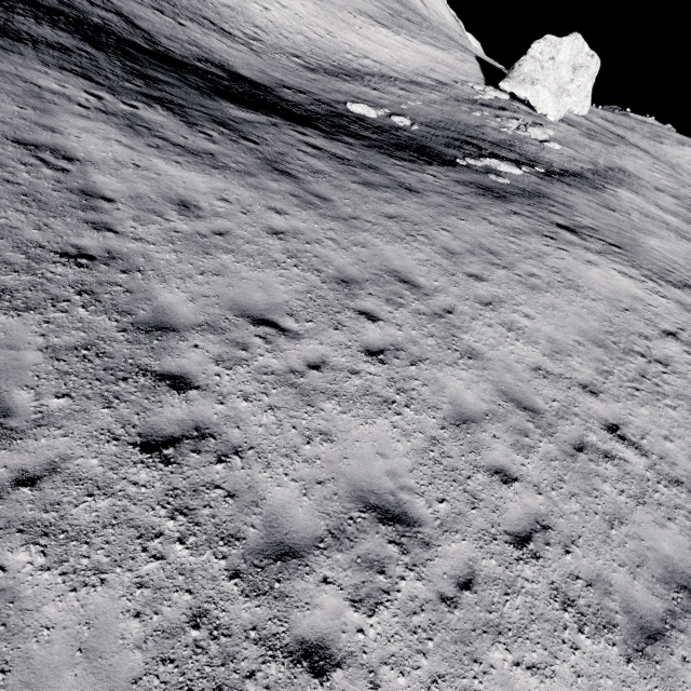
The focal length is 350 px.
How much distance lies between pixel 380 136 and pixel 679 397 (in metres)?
16.2

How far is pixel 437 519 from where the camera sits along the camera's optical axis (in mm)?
5469

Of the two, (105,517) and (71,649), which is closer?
(71,649)

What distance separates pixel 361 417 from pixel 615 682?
201 inches

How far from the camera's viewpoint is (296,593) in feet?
14.2

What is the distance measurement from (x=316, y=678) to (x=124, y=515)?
293 cm

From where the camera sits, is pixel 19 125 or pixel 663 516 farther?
pixel 19 125

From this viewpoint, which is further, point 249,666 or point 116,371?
point 116,371

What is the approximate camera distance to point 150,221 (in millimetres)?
7629

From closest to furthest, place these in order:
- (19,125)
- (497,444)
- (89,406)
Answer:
(89,406) < (497,444) < (19,125)

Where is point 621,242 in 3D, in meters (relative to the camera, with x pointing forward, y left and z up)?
(15.31, -12.23, 4.57)

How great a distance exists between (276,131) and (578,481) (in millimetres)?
14890

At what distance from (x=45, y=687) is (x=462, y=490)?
5.55 metres

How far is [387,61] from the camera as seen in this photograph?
34.1m

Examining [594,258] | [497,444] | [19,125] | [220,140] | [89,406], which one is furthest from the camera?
[594,258]

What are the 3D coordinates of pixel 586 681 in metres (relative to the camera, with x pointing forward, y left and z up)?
(4.76, -3.33, -4.64)

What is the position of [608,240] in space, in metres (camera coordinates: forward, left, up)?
(14.97, -11.39, 4.56)

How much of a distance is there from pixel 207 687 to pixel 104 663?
106 cm

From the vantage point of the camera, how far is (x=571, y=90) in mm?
40375

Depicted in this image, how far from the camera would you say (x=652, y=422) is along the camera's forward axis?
8539mm

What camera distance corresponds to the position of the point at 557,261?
12188mm

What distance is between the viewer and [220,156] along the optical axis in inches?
417

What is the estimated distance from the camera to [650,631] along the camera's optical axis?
547cm
